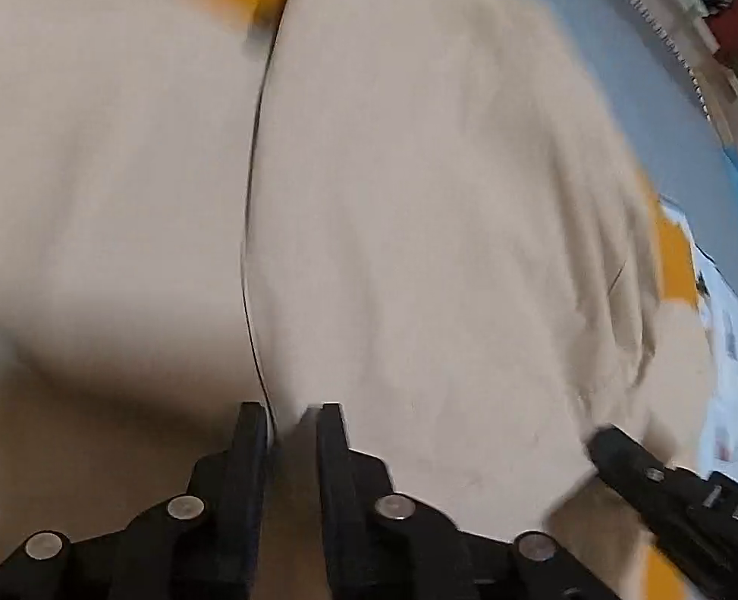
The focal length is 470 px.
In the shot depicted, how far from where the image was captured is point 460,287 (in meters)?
0.15

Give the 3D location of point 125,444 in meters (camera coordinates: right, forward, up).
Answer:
(-0.054, 0.091, -0.033)

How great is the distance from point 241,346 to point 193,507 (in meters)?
0.05

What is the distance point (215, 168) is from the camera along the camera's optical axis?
0.11 meters

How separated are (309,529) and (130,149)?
10.9 cm

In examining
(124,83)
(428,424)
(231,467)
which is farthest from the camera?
(428,424)

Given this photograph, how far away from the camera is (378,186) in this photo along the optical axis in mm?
140

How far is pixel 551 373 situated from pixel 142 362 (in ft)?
0.48

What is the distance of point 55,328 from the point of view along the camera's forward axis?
8.5 centimetres

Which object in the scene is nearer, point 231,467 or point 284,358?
point 231,467

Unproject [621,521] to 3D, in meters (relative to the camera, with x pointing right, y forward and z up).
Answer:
(0.118, 0.171, -0.097)

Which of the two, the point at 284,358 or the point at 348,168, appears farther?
the point at 348,168

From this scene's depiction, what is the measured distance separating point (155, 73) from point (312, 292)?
0.08 metres

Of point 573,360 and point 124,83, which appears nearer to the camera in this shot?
point 124,83

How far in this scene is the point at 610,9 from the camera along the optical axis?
0.62m

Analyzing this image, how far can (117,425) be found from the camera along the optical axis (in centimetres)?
9.1

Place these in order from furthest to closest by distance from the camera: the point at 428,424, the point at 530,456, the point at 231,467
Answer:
the point at 530,456 → the point at 428,424 → the point at 231,467

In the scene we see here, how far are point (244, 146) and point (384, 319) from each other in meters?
0.06

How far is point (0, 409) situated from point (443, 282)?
0.13m

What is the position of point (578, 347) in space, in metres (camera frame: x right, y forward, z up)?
(0.092, 0.188, -0.020)

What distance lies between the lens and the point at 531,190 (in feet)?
0.59

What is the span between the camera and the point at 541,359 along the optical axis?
0.17 metres

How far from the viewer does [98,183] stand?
95 mm
